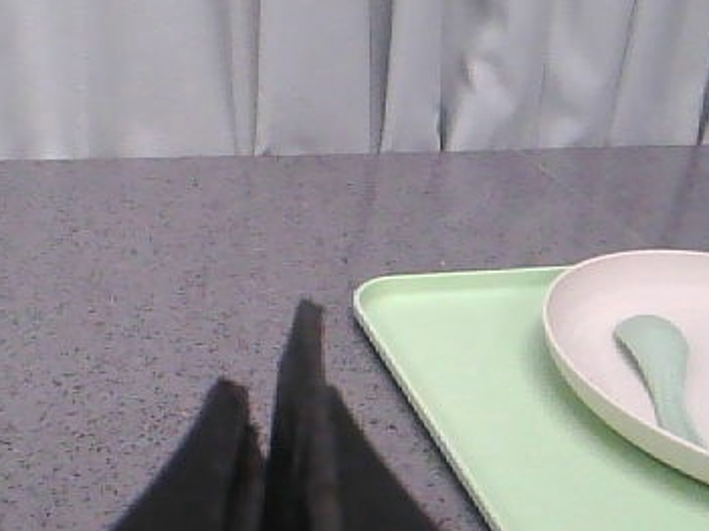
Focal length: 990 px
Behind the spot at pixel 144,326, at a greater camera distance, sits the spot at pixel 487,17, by 28.6 centimeters.
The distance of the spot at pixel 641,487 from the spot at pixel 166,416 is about 21.8 centimeters.
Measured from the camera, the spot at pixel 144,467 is 43.2 centimeters away.
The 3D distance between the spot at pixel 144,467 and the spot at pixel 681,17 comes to 66.2 centimeters.
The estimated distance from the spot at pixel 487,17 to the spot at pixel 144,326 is 43.5 centimeters.
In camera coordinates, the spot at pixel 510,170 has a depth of 82.1 centimeters.
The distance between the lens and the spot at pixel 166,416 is 46.7 centimeters.
